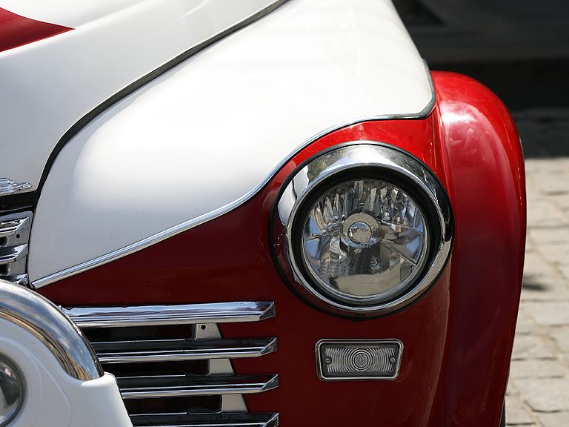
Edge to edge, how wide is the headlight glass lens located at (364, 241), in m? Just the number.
0.17

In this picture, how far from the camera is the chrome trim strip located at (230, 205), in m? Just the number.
1.72

